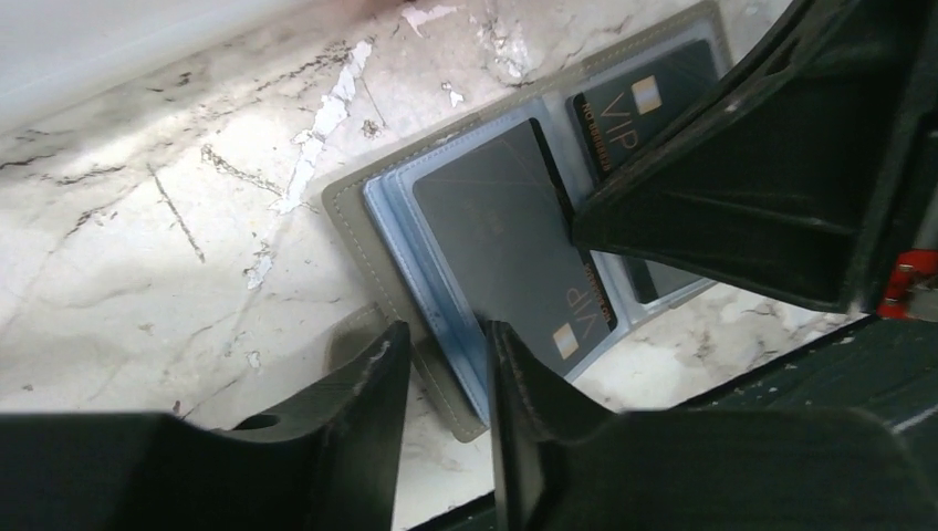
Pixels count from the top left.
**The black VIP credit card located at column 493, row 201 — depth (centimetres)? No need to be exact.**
Around 16 centimetres

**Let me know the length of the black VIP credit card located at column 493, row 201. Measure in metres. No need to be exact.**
Around 0.08 metres

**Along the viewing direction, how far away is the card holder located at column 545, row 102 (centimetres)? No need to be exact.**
Around 17 centimetres

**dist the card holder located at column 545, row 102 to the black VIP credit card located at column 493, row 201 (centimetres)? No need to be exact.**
Around 4 centimetres

